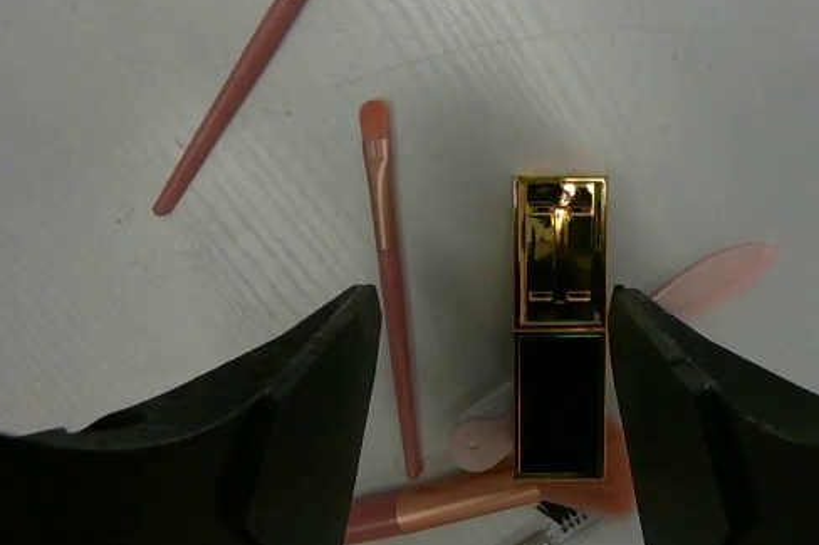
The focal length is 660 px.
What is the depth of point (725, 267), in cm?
18.3
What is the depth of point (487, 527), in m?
0.190
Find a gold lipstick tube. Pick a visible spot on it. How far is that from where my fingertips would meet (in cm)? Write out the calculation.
Where the fingertips would meet: pixel (491, 298), depth ~ 14.9 cm
Gold lipstick tube: pixel (561, 349), depth ~ 15.7 cm
Forward = object depth - fingertip depth = 15.7 - 14.9 = 0.8 cm
Right of the fingertips ~ 1.7 cm
Down from the fingertips ~ 1.4 cm
Total distance = sqrt(forward**2 + right**2 + down**2) = sqrt(0.8**2 + 1.7**2 + 1.4**2) = 2.3 cm
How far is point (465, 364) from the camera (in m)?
0.183
